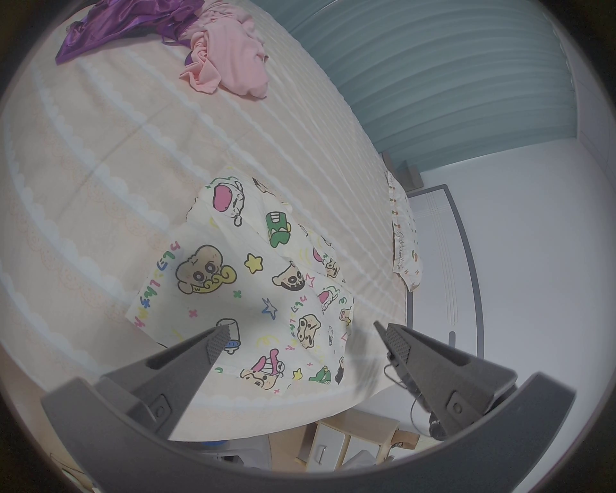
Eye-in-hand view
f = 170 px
- Need depth of the point at (361, 372) from the camera.
a) 77.9 centimetres
b) 37.5 centimetres
- b
- Tell me the distance from the camera to the point at (339, 184).
a) 45.0 centimetres
b) 146.2 centimetres
c) 81.1 centimetres
d) 263.5 centimetres
- a
- What is the distance between the camera and the point at (323, 276)?
a) 47.9 centimetres
b) 14.2 centimetres
c) 26.0 centimetres
d) 7.7 centimetres
- c
- The point at (291, 236) to the point at (436, 272), how far?
a) 114.5 centimetres
b) 220.0 centimetres
- a
- Tell me how far into the scene the point at (207, 146) sits, measured from the camera.
a) 18.3 centimetres
b) 37.7 centimetres
- a
